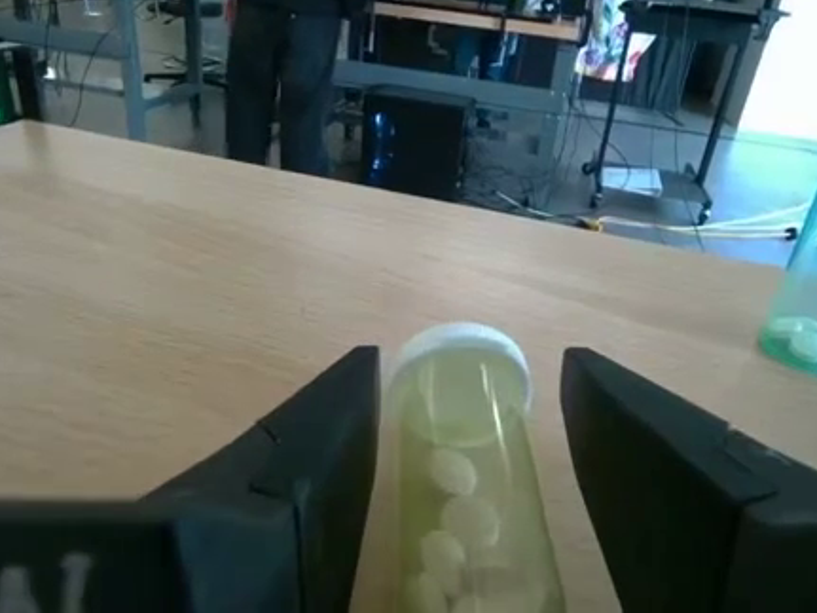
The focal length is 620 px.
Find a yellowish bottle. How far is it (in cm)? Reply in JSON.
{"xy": [478, 562], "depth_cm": 9.2}
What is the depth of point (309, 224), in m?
0.21
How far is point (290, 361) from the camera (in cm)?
14.3
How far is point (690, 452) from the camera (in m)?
0.07
